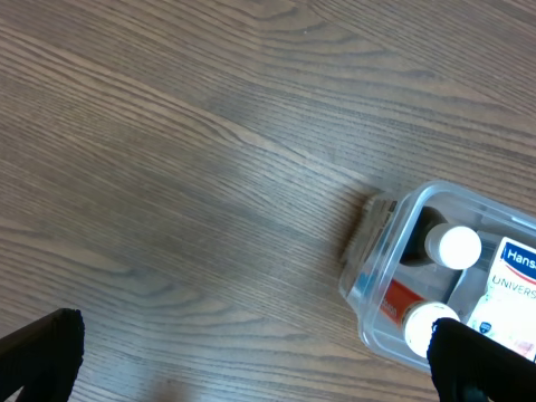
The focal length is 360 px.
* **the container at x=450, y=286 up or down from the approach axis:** down
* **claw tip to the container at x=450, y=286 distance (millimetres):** 339
